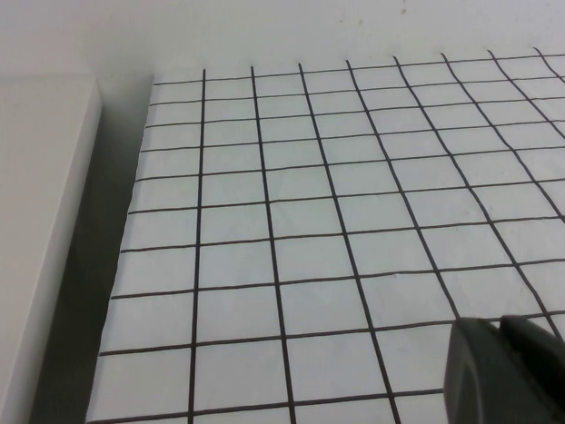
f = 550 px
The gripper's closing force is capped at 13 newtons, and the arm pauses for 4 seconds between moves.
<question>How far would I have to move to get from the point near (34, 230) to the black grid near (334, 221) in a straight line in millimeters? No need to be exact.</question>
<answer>approximately 214 mm</answer>
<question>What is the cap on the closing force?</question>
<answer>The closing force is capped at 13 newtons.</answer>
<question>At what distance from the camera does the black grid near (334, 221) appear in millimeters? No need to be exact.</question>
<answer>approximately 390 mm</answer>
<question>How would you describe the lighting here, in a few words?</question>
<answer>Soft and fairly even</answer>
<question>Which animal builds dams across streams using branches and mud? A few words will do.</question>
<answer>The beaver</answer>
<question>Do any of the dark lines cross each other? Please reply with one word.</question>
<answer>Yes</answer>
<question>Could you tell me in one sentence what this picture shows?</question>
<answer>A white surface marked with a grid of black lines, with a pale raised edge on the left and part of a dark gripper in the lower right corner.</answer>
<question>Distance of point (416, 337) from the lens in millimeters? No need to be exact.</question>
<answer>approximately 310 mm</answer>
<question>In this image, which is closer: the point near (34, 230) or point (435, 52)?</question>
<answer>the point near (34, 230)</answer>
